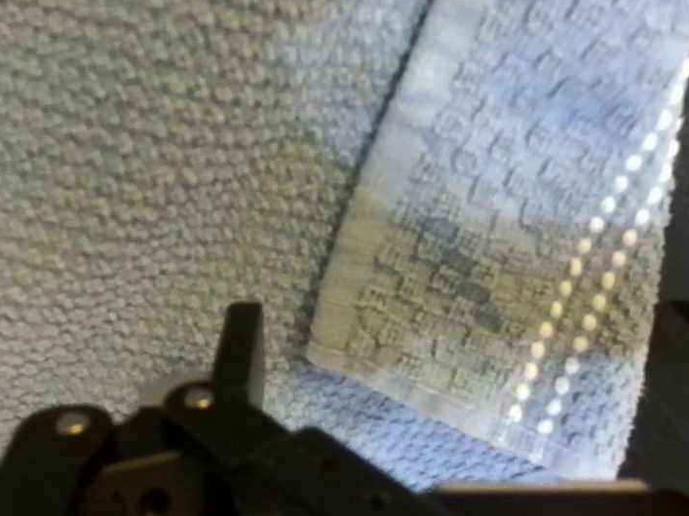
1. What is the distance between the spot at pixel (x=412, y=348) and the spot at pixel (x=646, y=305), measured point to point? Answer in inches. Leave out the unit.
2.4
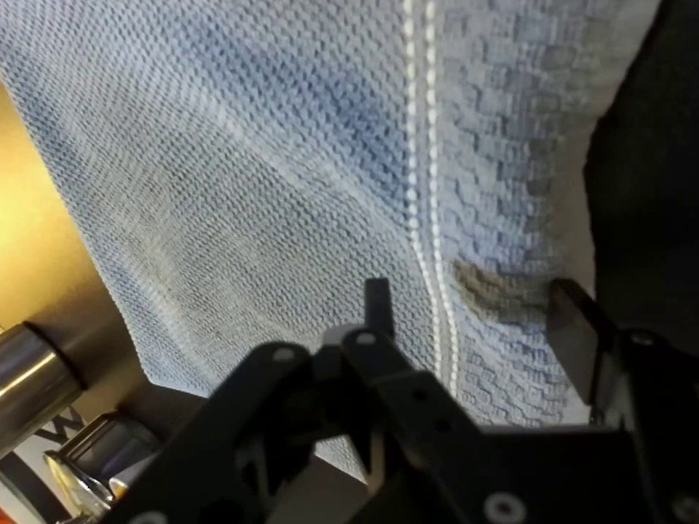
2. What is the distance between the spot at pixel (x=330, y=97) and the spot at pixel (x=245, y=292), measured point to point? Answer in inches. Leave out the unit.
5.9
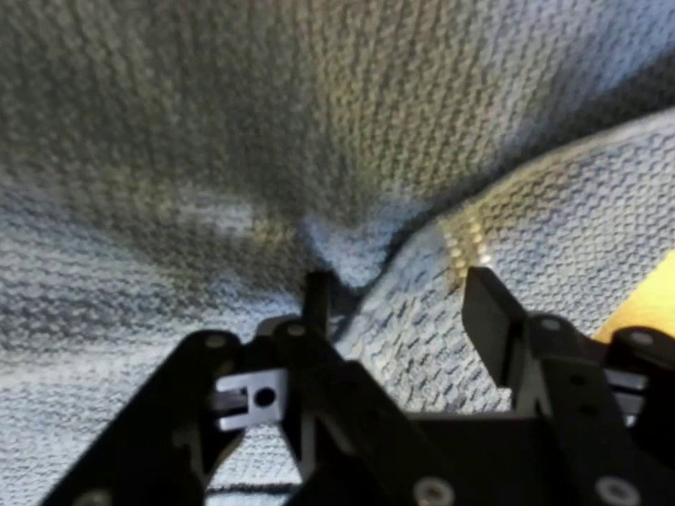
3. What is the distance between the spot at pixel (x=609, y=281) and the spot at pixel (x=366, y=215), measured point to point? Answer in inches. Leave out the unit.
3.8
